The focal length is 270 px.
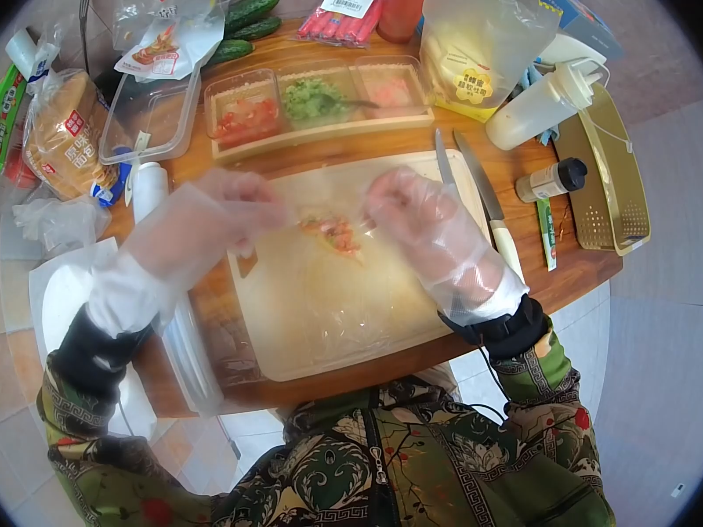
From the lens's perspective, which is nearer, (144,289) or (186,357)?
(144,289)

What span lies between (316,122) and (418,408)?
0.390 meters

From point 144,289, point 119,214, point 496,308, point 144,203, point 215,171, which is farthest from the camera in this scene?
point 119,214

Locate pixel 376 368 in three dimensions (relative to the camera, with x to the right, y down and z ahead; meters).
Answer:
(0.032, 0.133, 0.324)

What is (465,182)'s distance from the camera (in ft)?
1.096

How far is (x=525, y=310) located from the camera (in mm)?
209

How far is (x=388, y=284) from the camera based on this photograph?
1.065 ft

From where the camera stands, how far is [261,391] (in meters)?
0.306

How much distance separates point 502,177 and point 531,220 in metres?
0.084

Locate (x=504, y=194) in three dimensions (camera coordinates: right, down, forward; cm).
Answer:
(22.9, -10.5, 34.9)

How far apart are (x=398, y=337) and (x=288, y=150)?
0.882 feet

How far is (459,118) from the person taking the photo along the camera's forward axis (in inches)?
13.46

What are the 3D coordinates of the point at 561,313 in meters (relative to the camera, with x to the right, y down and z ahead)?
(1.215, 0.273, 1.188)

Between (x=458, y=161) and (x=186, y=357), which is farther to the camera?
(x=458, y=161)

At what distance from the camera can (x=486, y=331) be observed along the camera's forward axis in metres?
0.236

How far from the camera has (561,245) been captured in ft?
1.196

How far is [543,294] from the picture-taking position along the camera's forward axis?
1.193 feet

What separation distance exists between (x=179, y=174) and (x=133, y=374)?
0.910ft

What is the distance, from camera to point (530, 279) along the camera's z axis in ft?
1.176

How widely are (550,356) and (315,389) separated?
0.283 metres

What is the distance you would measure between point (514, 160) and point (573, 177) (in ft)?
0.431

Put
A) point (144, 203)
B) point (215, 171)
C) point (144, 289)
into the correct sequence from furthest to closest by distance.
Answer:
point (144, 203)
point (215, 171)
point (144, 289)

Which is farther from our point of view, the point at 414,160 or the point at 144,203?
the point at 414,160
